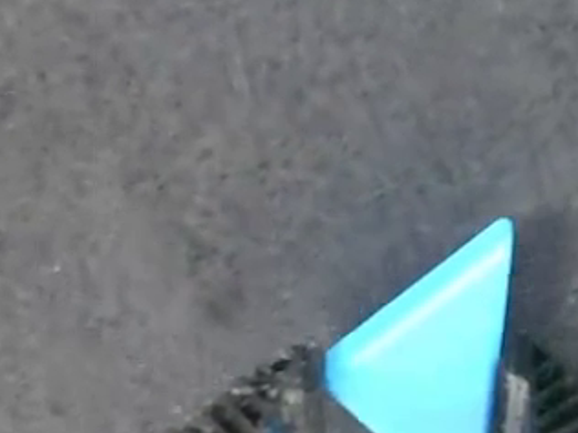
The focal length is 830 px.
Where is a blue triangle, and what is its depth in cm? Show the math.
Location: (414, 373)
Edge pixels: (330, 352), (496, 371)
Span in pixels = sqrt((496 - 330)^2 + (371 - 352)^2) = 167 px
Real span: about 2.4 cm
Distance = focal length * real span / span in pixels = 830 * 2.4 / 167 = 11.9 cm
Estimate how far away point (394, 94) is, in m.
0.113
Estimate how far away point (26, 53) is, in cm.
11.3
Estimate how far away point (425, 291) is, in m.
0.119
